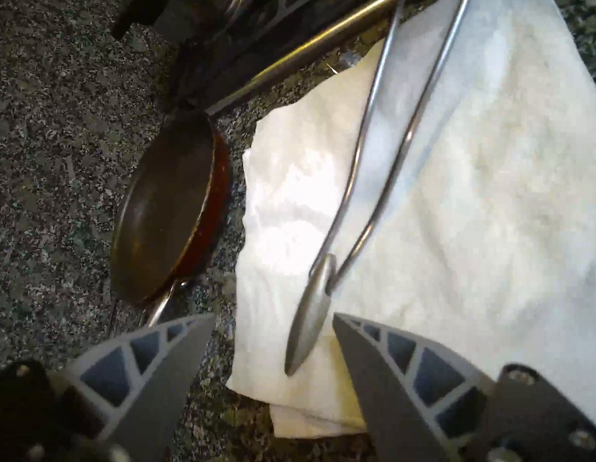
<question>What's farther from the viewpoint: the surface at column 458, row 311 or the surface at column 124, row 19? Reply in plain English.</question>
<answer>Ranking the surface at column 458, row 311 and the surface at column 124, row 19 by depth, the farther comes out as the surface at column 124, row 19.</answer>
<question>I want the one farther from the camera, the surface at column 372, row 379 or the surface at column 366, row 259. Reply in plain English.</question>
<answer>In this photo, of the surface at column 372, row 379 and the surface at column 366, row 259, the more distant one is the surface at column 366, row 259.</answer>
<question>Is it the surface at column 375, row 128 or the surface at column 397, row 331 that's closer to the camera? Reply in plain English.</question>
<answer>From the camera's viewpoint, the closer of the surface at column 375, row 128 and the surface at column 397, row 331 is the surface at column 397, row 331.</answer>
<question>What is the depth value of the surface at column 492, row 307? Reply in plain English.</question>
<answer>Measured from the camera, the surface at column 492, row 307 is 10.2 cm away.</answer>
<question>Measure the straight-line distance from the surface at column 458, row 311 to the surface at column 492, row 307. Reply in plain English.</question>
<answer>The straight-line distance between the surface at column 458, row 311 and the surface at column 492, row 307 is 1.1 cm.</answer>
<question>How far is it from the surface at column 366, row 259 over to the surface at column 397, row 331? Reply in plain English.</question>
<answer>Taking depth into account, the surface at column 366, row 259 and the surface at column 397, row 331 are 4.6 cm apart.</answer>
